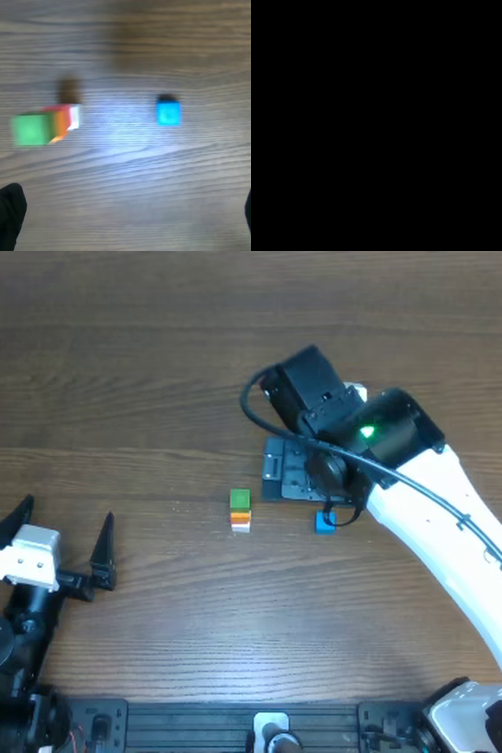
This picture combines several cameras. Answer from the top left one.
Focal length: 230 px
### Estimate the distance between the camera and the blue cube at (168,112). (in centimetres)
~26.3 centimetres

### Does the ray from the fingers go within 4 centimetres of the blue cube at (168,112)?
nope

